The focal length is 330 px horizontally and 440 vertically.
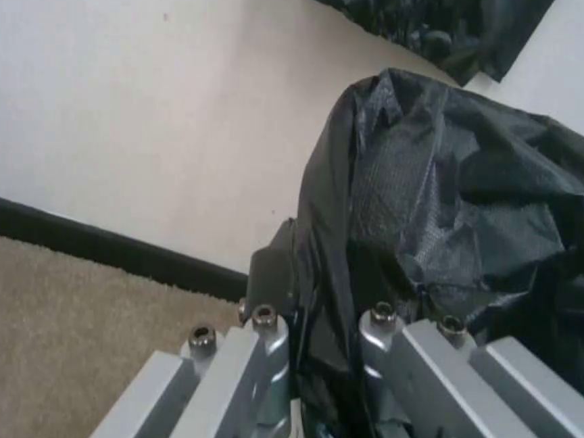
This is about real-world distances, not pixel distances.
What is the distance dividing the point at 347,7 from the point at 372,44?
4.33 inches

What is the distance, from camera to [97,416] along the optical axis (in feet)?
1.38

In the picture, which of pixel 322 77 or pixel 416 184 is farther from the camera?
pixel 322 77

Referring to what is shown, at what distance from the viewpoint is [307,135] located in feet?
1.50

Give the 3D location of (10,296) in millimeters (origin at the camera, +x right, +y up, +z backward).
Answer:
(-401, -83, -453)

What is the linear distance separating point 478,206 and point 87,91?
44.8 cm

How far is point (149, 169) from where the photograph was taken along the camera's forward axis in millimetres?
470

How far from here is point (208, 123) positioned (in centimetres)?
44.0

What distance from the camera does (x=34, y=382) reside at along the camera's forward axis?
410mm

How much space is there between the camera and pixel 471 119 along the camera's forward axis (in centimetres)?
14.3

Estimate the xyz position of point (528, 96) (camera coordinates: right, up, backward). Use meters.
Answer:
(0.316, 0.123, -0.444)

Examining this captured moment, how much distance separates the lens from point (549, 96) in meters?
0.45

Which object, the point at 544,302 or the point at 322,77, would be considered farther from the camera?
the point at 322,77

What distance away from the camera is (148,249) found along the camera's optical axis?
1.757 feet

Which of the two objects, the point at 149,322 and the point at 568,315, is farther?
the point at 149,322

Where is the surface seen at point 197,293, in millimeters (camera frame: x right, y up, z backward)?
(-167, -99, -582)

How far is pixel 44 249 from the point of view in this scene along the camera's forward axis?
50.9cm

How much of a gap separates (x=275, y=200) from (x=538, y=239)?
15.64 inches

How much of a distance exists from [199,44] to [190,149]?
113mm

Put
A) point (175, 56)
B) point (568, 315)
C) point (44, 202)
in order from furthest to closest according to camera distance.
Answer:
point (44, 202)
point (175, 56)
point (568, 315)

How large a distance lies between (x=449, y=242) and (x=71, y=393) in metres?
0.48

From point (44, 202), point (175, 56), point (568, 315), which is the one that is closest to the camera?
point (568, 315)

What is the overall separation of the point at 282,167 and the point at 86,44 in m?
0.27
